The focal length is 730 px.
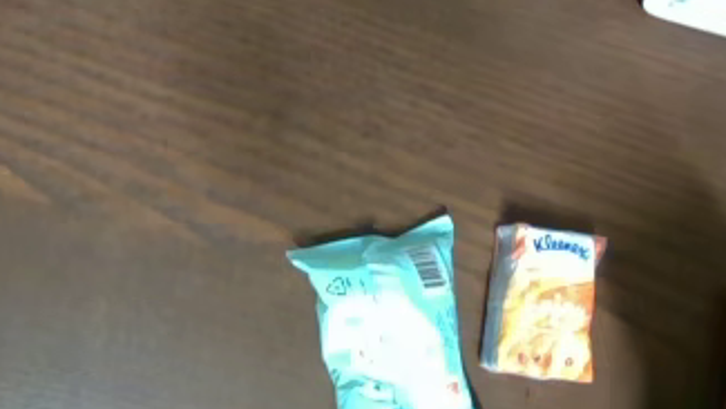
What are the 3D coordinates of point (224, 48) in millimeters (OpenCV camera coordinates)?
(-70, -77, 366)

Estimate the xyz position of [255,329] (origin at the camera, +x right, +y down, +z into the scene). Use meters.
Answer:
(-0.053, 0.062, 0.350)

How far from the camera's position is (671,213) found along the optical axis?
413 millimetres

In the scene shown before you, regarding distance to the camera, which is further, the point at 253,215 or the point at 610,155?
the point at 610,155

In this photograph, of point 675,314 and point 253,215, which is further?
point 675,314

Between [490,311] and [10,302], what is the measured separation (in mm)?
232

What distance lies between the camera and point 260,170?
14.25 inches

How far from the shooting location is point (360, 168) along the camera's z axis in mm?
374

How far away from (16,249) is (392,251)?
0.177 m

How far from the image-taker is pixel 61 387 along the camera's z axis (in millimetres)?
325

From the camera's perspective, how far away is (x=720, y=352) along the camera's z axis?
1.342ft

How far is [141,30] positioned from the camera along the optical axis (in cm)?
35.8

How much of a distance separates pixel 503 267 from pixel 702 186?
0.139 meters

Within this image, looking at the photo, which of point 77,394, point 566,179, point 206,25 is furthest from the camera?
point 566,179

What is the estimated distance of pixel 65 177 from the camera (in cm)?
33.9

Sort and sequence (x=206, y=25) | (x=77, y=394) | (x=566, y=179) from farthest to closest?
(x=566, y=179), (x=206, y=25), (x=77, y=394)

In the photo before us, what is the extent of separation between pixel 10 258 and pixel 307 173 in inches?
5.82

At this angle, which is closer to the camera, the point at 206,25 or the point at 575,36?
the point at 206,25

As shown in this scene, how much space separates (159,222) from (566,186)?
21.5cm

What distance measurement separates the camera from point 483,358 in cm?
36.1

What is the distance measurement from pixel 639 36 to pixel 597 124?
0.058m

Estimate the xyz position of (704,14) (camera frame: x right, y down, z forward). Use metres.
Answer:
(0.186, -0.103, 0.418)

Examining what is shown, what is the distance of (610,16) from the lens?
421 millimetres
